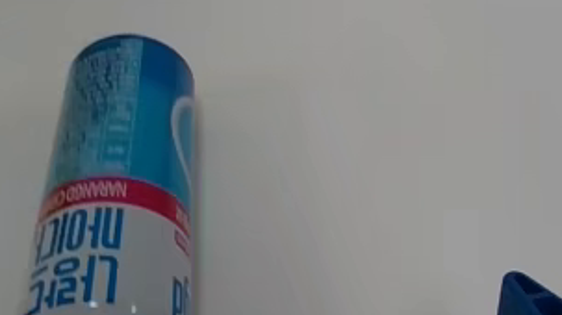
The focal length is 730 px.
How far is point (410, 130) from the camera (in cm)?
30.9
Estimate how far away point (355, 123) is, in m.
0.32
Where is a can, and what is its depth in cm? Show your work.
Position in the image: (110, 221)
Opposite edges: (41, 208), (194, 238)
Size in pixels = √((194 - 41)² + (238 - 208)²) = 156 px
Actual size ≈ 5.1 cm
Distance = focal length × actual size / size in pixels = 730 × 5.1 / 156 = 23.9 cm
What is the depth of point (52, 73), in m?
0.36
